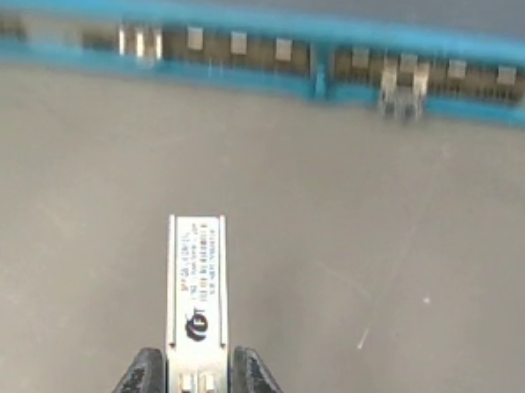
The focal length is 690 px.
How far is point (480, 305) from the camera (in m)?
0.209
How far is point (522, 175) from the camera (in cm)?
21.7
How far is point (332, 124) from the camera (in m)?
0.229
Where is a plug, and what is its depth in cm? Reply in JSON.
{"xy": [198, 318], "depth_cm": 14.5}
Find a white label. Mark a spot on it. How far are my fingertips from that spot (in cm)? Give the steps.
Where the fingertips would meet: pixel (202, 364), depth ≈ 14.9 cm
White label: pixel (199, 274), depth ≈ 14.7 cm
Ahead = object depth − fingertip depth = 14.7 − 14.9 = -0.2 cm
Right of the fingertips ≈ -0.1 cm
Down from the fingertips ≈ -1.9 cm
Total distance = √(ahead² + right² + down²) = √((-0.2)² + (-0.1)² + (-1.9)²) = 1.9 cm
